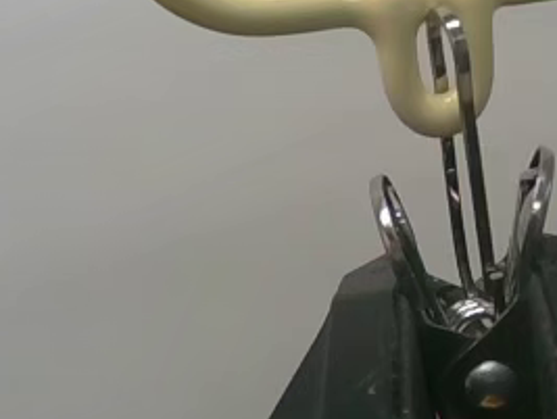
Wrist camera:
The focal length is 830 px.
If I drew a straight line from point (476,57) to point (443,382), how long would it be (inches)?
Approx. 1.6 inches.
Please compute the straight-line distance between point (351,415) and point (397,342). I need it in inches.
Approx. 0.4 inches.
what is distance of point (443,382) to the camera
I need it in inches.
Approx. 3.6 inches.
